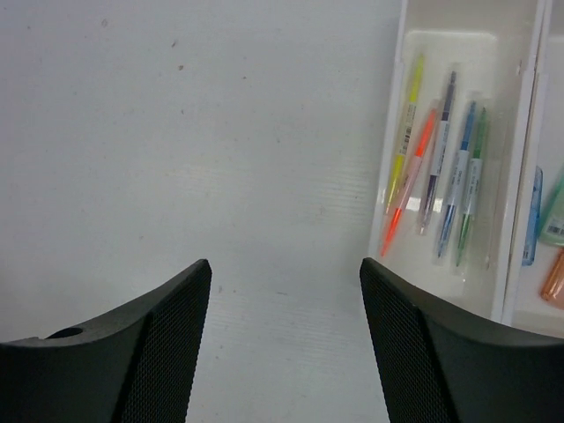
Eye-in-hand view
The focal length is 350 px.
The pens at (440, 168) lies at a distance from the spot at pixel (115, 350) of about 30 centimetres.
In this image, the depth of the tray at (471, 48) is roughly 30 centimetres.
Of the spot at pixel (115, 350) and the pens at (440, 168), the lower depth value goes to the spot at pixel (115, 350).
